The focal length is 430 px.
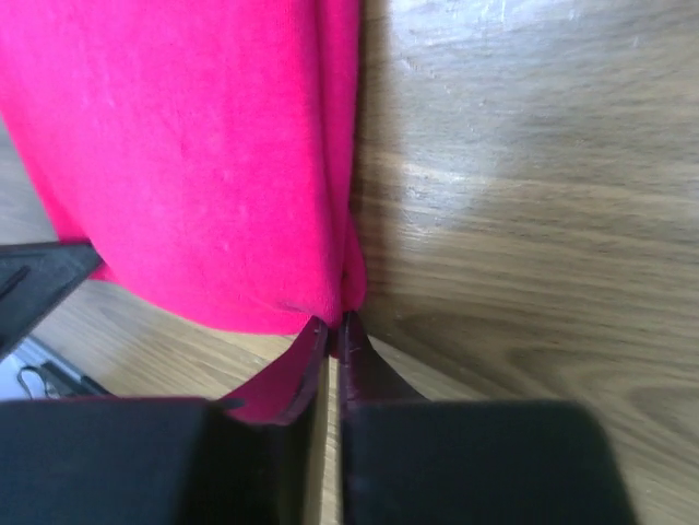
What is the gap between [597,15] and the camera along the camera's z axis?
7.6 centimetres

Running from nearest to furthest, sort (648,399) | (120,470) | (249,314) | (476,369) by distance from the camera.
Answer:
(120,470)
(648,399)
(476,369)
(249,314)

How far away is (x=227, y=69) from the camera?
11.1 centimetres

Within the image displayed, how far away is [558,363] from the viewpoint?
0.111 meters

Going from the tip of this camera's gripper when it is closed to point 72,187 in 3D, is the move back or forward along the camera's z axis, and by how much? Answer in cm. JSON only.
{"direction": "forward", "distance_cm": 5.1}

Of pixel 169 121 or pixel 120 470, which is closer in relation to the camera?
pixel 120 470

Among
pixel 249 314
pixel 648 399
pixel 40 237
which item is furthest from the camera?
pixel 40 237

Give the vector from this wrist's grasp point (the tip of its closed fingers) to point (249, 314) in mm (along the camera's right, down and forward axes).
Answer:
(-33, -1, 13)

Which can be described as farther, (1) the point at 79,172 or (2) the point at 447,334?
(1) the point at 79,172

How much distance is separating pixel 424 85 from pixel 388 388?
2.71 inches

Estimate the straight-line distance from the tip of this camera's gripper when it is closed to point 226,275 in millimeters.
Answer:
43

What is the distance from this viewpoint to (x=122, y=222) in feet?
0.602

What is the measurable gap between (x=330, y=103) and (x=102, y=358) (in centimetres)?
36.0

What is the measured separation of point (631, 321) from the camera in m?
0.095

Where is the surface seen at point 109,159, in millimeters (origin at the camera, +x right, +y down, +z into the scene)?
(-94, -41, 166)

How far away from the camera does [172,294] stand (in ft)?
0.618

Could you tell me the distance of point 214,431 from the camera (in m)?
0.044

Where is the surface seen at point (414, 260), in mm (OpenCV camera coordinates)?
(18, -1, 125)

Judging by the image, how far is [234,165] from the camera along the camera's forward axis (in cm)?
12.7

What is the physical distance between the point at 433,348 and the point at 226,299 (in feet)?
0.259

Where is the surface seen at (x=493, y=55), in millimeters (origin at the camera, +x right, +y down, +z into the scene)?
(30, -44, 89)

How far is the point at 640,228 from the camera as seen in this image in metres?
0.087

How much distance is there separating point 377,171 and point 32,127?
176 mm

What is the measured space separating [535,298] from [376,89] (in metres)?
0.066

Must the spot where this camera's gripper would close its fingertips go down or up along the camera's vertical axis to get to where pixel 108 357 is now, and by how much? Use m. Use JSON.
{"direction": "down", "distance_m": 0.058}

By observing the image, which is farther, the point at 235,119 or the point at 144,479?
the point at 235,119

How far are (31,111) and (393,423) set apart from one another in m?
0.224
